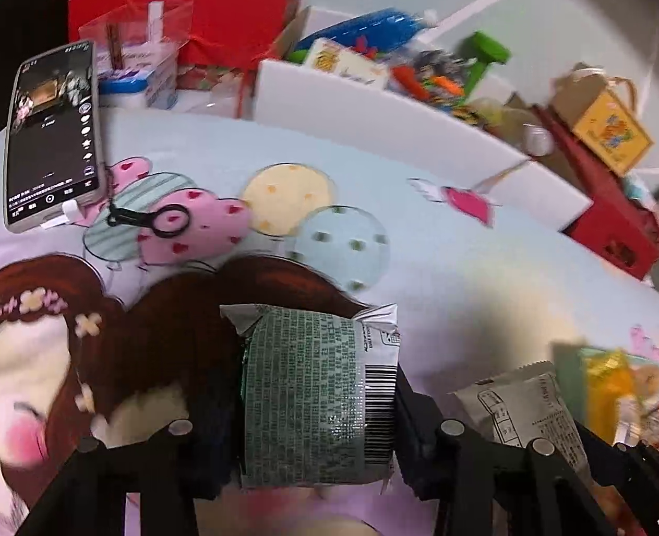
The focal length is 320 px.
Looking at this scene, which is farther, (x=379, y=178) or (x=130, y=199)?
(x=379, y=178)

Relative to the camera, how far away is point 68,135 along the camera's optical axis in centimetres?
14.9

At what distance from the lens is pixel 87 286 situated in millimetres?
132

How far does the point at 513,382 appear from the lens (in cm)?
12.6

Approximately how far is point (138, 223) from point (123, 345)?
0.074 metres

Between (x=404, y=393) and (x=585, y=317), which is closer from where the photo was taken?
(x=404, y=393)

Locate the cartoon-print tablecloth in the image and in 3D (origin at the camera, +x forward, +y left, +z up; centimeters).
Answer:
(445, 261), at (21.3, -8.0, 0.5)

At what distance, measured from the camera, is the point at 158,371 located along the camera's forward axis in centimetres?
12.5

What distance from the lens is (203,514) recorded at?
0.098 m

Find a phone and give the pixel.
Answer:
[52,135]

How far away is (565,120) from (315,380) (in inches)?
25.93

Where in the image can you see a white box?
[393,125]

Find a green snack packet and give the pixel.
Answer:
(314, 391)

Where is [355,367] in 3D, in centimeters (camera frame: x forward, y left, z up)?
(9.9, -0.8, -3.2)

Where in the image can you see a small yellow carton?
[612, 131]

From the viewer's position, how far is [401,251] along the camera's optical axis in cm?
20.5

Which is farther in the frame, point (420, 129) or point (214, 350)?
point (420, 129)

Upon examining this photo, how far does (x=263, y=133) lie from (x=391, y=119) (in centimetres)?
11.8

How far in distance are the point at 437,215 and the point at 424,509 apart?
0.655 feet

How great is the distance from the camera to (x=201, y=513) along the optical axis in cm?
9.8

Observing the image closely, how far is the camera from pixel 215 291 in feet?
0.508

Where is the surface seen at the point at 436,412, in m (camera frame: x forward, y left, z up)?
(0.084, -0.032, -0.042)
